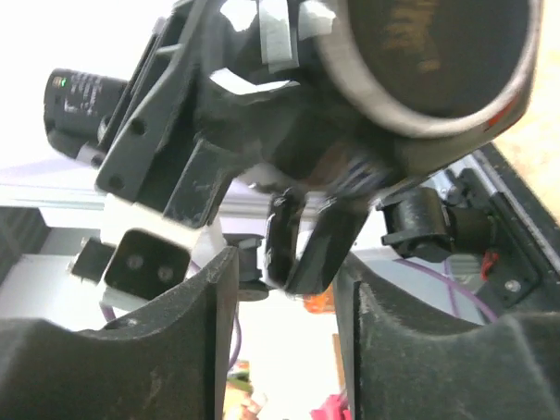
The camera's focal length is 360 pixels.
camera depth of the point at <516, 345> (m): 0.032
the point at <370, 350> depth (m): 0.066
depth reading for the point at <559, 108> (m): 0.384
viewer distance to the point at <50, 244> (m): 3.415
